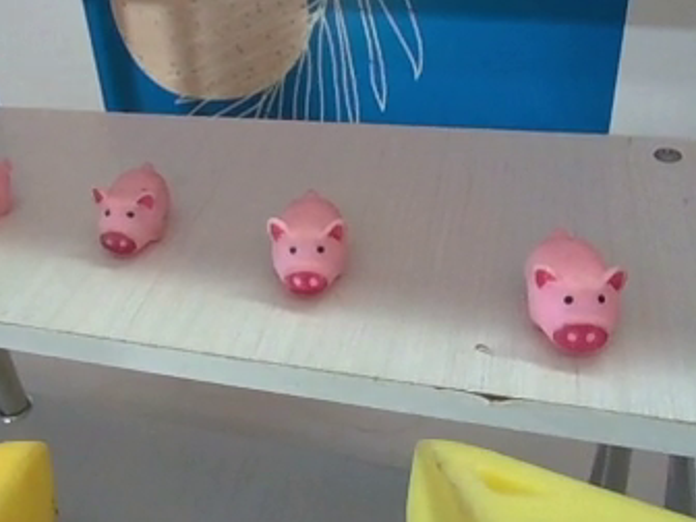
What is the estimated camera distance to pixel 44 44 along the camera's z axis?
2.233ft

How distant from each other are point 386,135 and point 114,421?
0.361 metres

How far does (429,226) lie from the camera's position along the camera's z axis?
0.381m

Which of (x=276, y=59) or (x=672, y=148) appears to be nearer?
(x=672, y=148)

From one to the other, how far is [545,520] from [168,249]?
1.028 feet

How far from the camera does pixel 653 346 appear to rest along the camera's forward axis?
0.317 meters

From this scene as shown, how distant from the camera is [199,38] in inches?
25.07

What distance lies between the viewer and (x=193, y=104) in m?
0.678

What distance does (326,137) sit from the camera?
0.453 meters

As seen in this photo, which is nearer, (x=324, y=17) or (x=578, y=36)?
(x=578, y=36)

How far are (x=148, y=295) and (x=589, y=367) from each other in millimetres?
176

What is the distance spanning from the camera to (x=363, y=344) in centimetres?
32.0

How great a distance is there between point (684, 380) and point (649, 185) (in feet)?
0.421

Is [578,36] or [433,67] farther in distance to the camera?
[433,67]

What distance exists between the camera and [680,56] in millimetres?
555

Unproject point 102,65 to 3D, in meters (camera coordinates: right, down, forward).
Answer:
(-0.213, -0.170, 0.677)

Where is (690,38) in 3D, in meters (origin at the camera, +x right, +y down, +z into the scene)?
(0.217, -0.144, 0.547)
